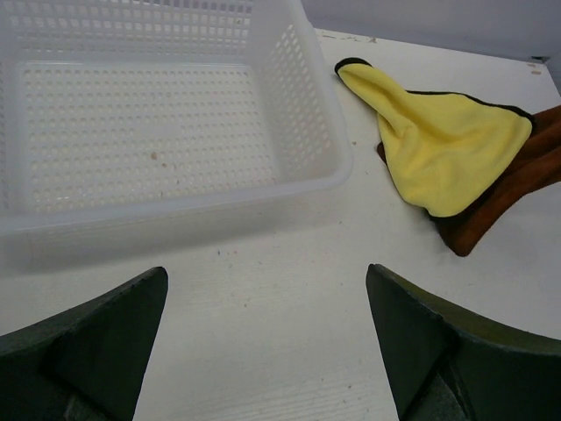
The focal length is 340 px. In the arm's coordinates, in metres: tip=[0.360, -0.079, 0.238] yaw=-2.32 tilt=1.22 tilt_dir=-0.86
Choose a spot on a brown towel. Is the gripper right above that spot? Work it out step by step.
Brown towel: at (535, 168)
Where the gripper would land: (210, 312)
Gap right in the picture ~ 0.363 m
Gap up in the picture ~ 0.168 m
Picture right, in the arm's axes = (cos(yaw), sin(yaw)) = (cos(-2.32), sin(-2.32)) = (-0.681, -0.732)
Picture up, in the arm's axes = (-sin(yaw), cos(yaw)) = (0.732, -0.681)
Move = gap right * picture right + gap up * picture up = 0.363 * (-0.681, -0.732) + 0.168 * (0.732, -0.681) = (-0.124, -0.380) m
Goal = tip + move = (0.360, -0.079) + (-0.124, -0.380) = (0.236, -0.459) m
Distance to move = sqrt((-0.124)**2 + (-0.380)**2) = 0.400 m
Lined up (within 0.02 m)? 0.400 >= 0.02, so no
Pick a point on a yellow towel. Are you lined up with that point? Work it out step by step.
Yellow towel: at (450, 142)
Where the gripper would land: (210, 312)
Gap right in the picture ~ 0.308 m
Gap up in the picture ~ 0.233 m
Picture right, in the arm's axes = (cos(yaw), sin(yaw)) = (cos(-2.32), sin(-2.32)) = (-0.681, -0.732)
Picture up, in the arm's axes = (-sin(yaw), cos(yaw)) = (0.732, -0.681)
Move = gap right * picture right + gap up * picture up = 0.308 * (-0.681, -0.732) + 0.233 * (0.732, -0.681) = (-0.039, -0.384) m
Goal = tip + move = (0.360, -0.079) + (-0.039, -0.384) = (0.321, -0.463) m
Distance to move = sqrt((-0.039)**2 + (-0.384)**2) = 0.386 m
Lined up (within 0.02 m)? 0.386 >= 0.02, so no
